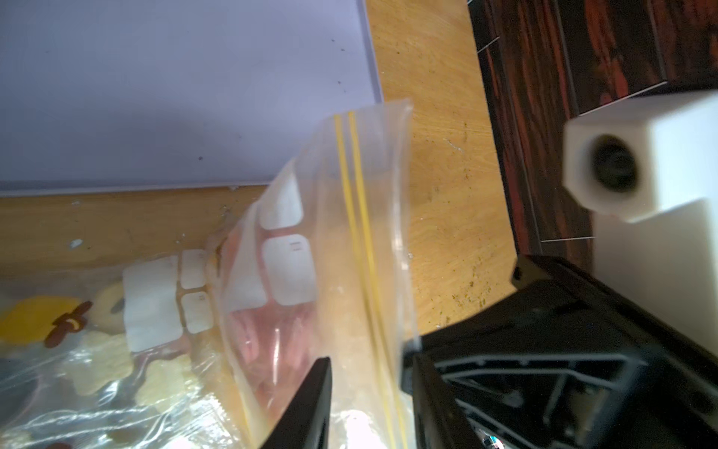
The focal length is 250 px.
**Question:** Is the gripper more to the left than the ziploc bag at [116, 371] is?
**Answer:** no

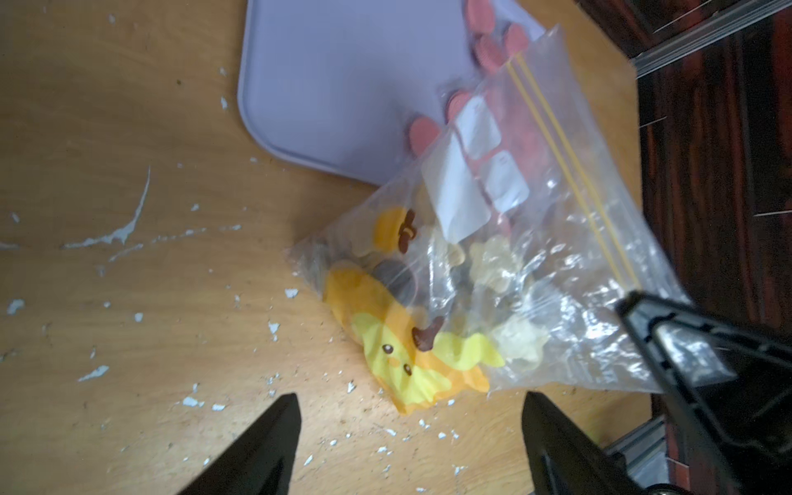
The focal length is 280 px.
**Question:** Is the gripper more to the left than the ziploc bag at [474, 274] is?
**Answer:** yes

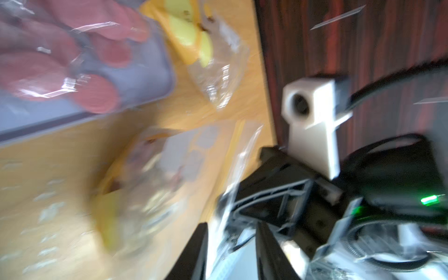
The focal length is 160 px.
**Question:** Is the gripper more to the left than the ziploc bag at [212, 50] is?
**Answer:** no

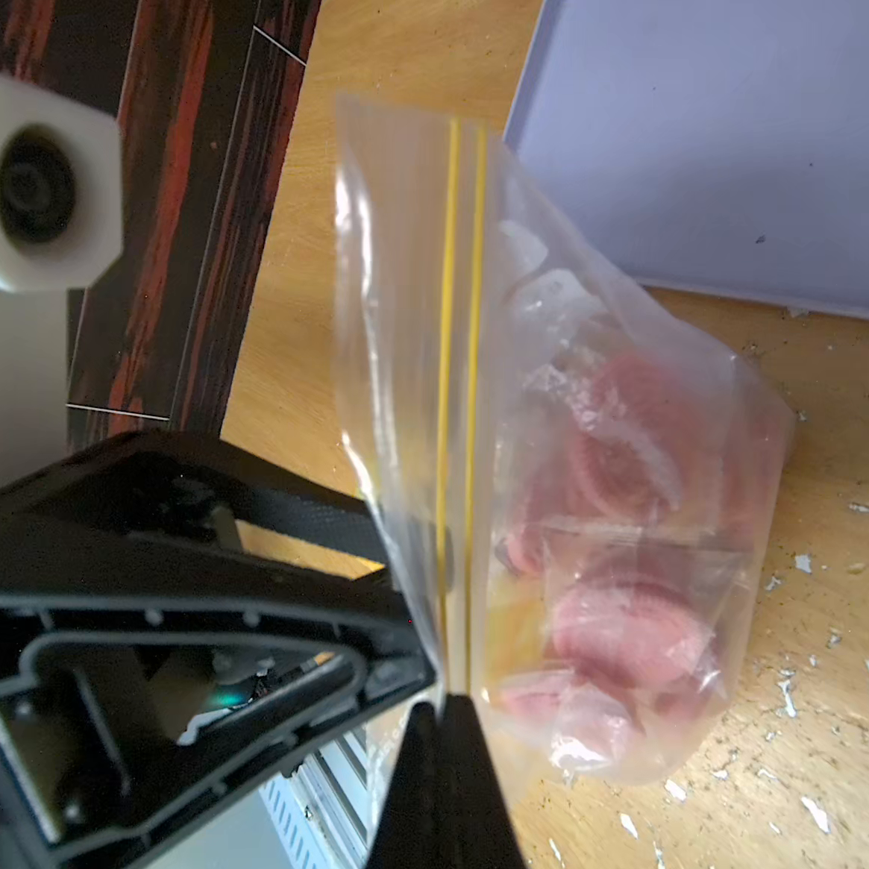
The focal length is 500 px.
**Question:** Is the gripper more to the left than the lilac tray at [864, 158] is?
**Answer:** yes

